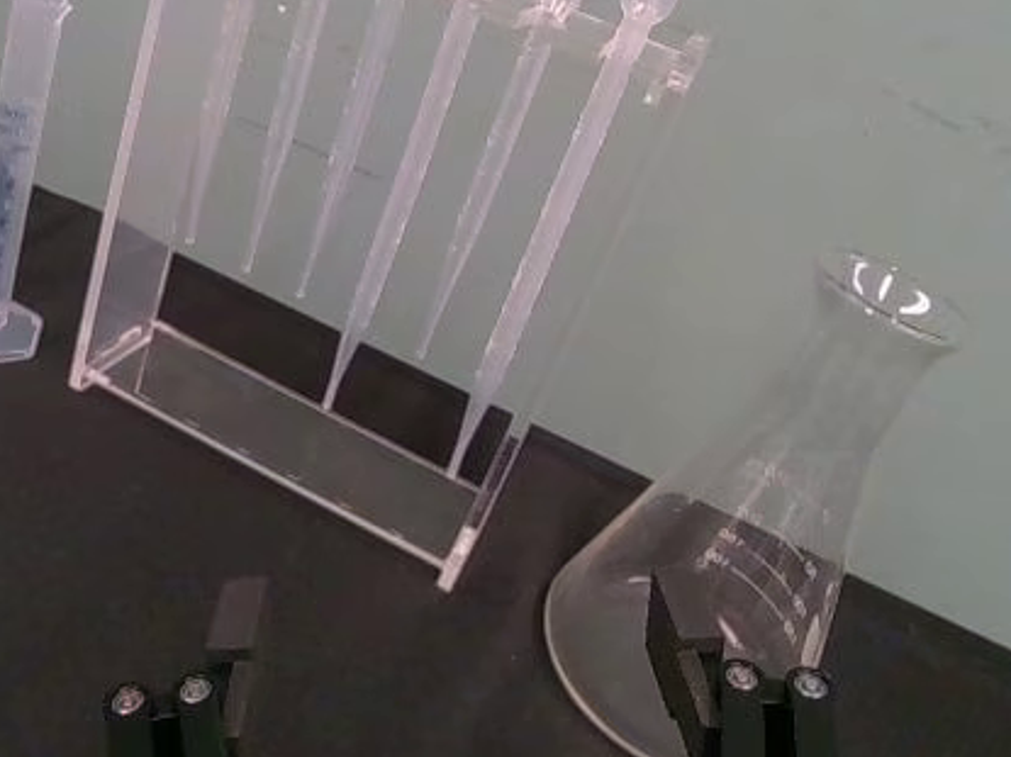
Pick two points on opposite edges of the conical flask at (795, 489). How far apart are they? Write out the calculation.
Actual size: about 15.7 cm
Endpoints: (599, 725), (949, 306)
Size in pixels = sqrt((949 - 599)^2 + (725 - 306)^2) = 546 px
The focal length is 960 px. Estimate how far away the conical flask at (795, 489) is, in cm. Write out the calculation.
Depth = focal length * actual size / size in pixels = 960 * 15.7 / 546 = 27.6 cm
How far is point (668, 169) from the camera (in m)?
0.622
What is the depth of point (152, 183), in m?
0.328
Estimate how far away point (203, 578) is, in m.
0.291
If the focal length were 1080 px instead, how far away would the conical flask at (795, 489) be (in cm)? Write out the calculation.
Depth = focal length * actual size / size in pixels = 1080 * 15.7 / 546 = 31.1 cm
